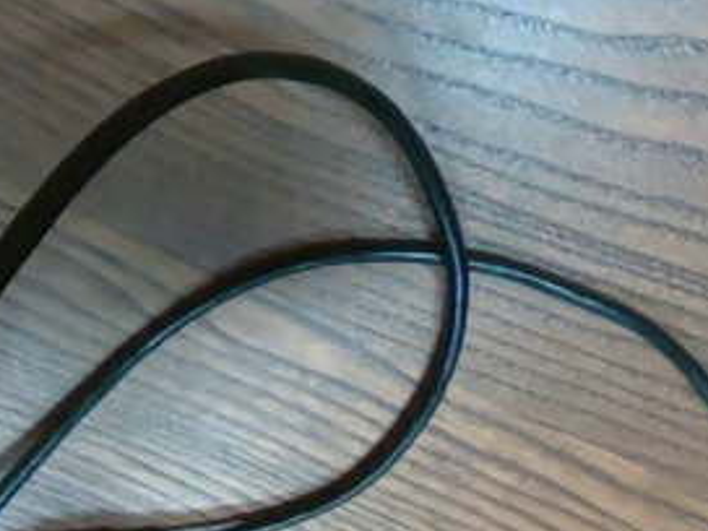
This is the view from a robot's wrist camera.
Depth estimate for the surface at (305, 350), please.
Maybe 8 inches.
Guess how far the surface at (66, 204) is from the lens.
The depth is 8 inches.
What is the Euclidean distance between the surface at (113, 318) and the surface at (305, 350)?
Best guess: 2 inches.
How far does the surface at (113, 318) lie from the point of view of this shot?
I'd say 8 inches.
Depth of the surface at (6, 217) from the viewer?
8 inches or so.
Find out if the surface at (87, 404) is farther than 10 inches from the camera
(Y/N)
N.
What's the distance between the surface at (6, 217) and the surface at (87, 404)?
Roughly 2 inches.
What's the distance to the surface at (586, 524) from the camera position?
It's about 10 inches away.
